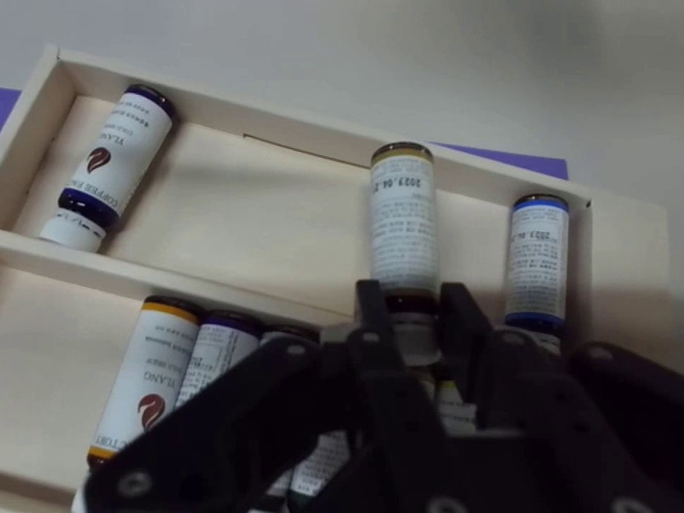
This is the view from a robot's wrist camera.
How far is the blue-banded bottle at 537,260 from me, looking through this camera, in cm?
22.5 cm
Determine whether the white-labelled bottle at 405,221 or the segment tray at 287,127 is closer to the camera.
the white-labelled bottle
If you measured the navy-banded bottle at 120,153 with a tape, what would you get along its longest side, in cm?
7.7 cm
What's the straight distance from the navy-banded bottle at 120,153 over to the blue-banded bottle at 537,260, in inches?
7.1 in
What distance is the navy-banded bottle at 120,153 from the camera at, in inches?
8.4 in
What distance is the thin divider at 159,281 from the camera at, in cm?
19.8 cm
